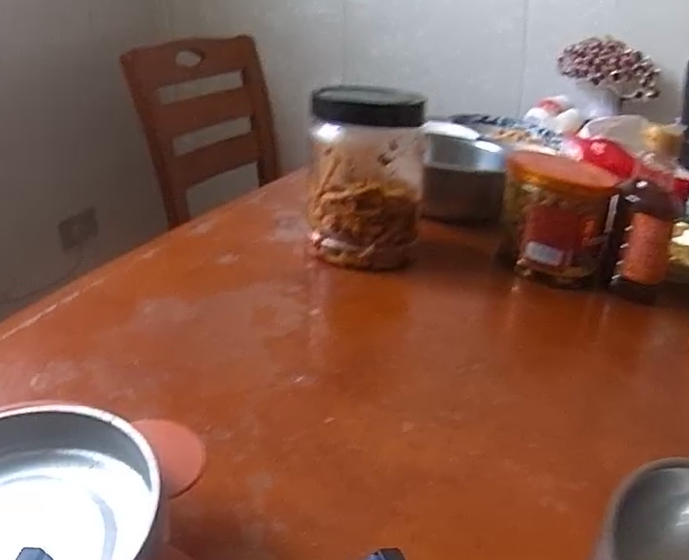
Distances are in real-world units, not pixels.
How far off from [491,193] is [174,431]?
434mm

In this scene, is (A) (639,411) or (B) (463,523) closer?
(B) (463,523)

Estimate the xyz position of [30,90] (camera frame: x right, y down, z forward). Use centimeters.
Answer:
(-60.8, -41.8, 106.5)

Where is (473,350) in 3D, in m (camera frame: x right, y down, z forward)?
(0.086, 0.044, 0.390)

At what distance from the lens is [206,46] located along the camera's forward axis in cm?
123.8

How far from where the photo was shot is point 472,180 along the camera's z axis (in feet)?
1.88

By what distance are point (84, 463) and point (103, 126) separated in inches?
48.52

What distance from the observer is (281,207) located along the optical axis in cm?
61.3

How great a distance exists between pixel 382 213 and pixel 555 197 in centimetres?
14.6

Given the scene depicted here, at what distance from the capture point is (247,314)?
409mm

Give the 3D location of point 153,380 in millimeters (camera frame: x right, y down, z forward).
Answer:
(-110, 57, 331)

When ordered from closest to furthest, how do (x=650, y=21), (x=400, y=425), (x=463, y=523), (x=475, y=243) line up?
(x=463, y=523), (x=400, y=425), (x=475, y=243), (x=650, y=21)

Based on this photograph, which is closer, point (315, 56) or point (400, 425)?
point (400, 425)

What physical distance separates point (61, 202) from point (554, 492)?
1.22 metres

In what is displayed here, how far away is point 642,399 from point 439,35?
102.5 cm

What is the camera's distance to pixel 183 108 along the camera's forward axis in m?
1.17

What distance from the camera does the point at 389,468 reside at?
0.28 m

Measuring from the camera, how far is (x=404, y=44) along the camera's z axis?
1.23 m

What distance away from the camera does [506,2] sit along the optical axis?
1113mm

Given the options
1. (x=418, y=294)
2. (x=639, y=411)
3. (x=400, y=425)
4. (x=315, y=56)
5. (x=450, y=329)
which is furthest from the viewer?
(x=315, y=56)

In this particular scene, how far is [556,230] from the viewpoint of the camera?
0.48m

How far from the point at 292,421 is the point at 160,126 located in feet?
3.06

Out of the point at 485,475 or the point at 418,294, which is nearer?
the point at 485,475
